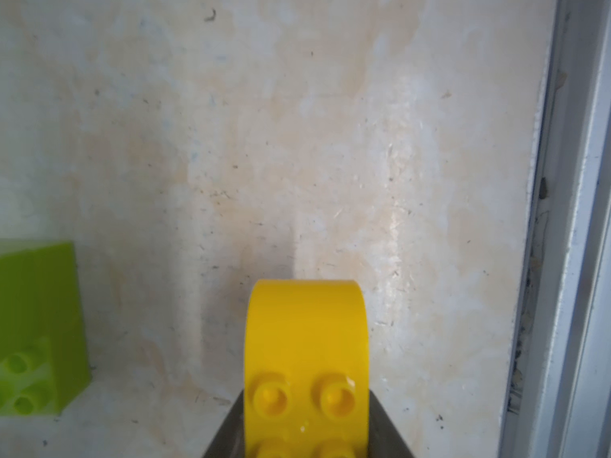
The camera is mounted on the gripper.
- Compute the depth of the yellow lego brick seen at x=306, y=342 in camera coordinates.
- roughly 6.3 cm
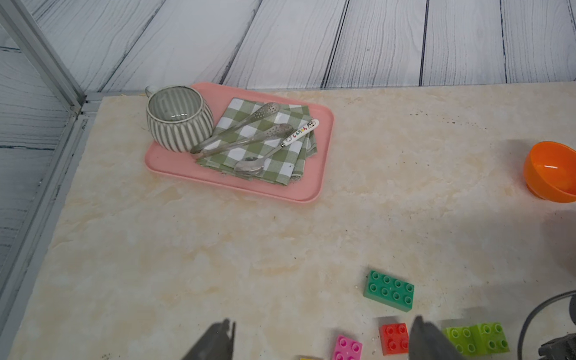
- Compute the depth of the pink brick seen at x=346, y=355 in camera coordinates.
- roughly 35.5 cm
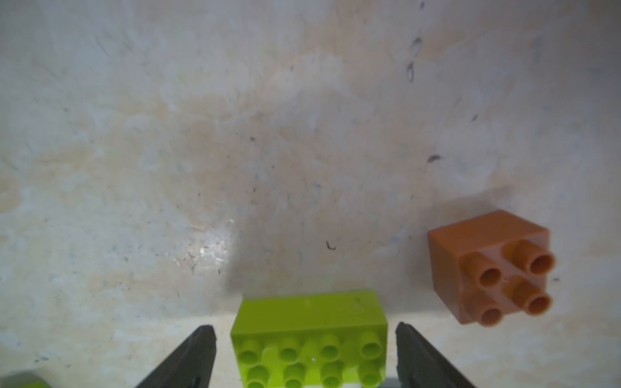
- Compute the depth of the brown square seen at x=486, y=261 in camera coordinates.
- roughly 7.5 cm
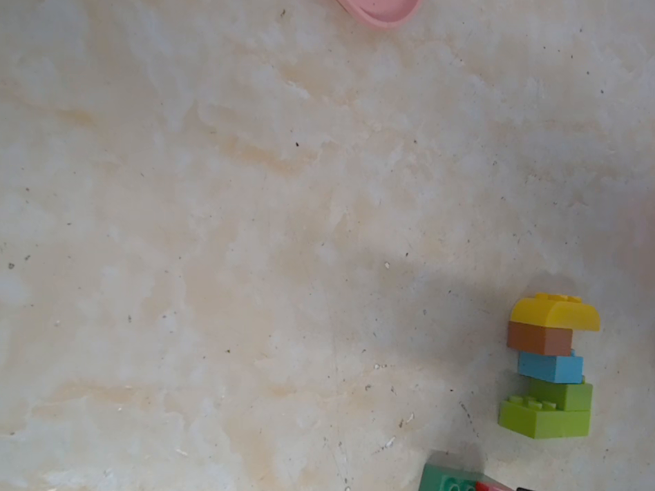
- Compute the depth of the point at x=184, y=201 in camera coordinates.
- roughly 24.5 cm
